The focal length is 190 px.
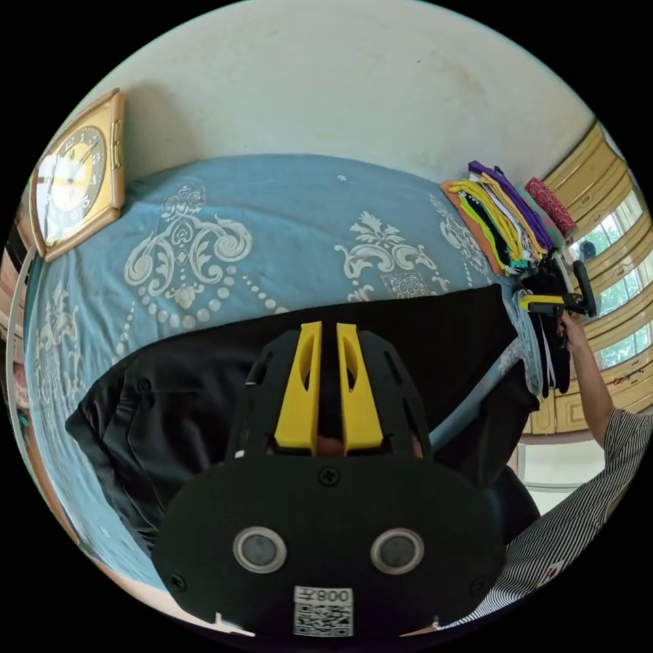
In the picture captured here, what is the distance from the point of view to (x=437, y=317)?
408 mm

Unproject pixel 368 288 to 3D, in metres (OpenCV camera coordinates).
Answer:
(0.083, -0.092, 0.390)

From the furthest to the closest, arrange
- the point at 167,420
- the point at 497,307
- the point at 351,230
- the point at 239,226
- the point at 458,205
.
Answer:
the point at 458,205 > the point at 497,307 > the point at 351,230 > the point at 239,226 > the point at 167,420

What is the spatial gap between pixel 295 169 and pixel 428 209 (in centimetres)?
49.6

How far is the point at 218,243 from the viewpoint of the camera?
32.4 cm

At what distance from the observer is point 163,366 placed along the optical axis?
0.225 metres

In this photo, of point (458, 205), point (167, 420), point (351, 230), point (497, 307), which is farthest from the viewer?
point (458, 205)

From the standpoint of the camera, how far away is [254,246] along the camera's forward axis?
0.343 m

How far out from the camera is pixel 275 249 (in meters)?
0.354

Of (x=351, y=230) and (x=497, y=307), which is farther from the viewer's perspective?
(x=497, y=307)

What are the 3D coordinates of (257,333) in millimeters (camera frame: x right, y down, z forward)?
(-111, 3, 285)

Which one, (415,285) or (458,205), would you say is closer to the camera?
(415,285)

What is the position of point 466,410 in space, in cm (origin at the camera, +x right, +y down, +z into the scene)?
(33.0, 18.9, 36.6)

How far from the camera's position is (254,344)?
278 millimetres

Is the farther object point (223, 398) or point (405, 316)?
point (405, 316)

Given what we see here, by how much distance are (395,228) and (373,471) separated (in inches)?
22.53

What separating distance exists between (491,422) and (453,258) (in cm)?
51.5

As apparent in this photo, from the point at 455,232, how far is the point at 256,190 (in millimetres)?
717

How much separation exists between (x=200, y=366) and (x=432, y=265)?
0.595 m

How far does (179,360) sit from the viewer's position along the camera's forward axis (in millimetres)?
237

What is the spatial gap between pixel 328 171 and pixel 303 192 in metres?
0.161

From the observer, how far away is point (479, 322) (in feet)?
1.509

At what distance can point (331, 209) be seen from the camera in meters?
0.427
